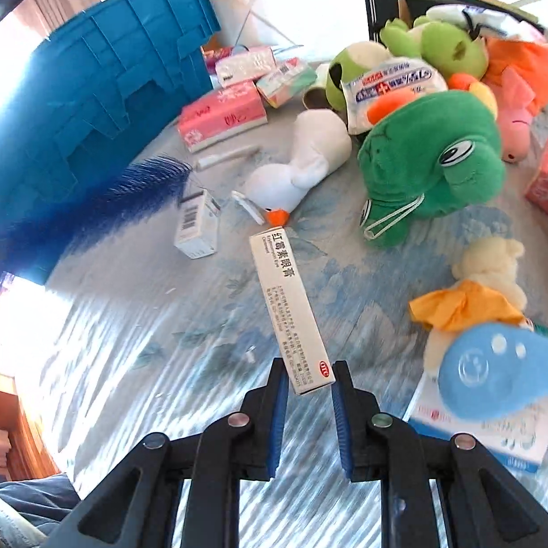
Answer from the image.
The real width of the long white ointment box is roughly 1.7 centimetres.
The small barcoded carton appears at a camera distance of 23.4 centimetres.
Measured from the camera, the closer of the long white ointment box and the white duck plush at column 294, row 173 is the long white ointment box.
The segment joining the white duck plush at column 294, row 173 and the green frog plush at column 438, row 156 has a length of 12.3 centimetres.
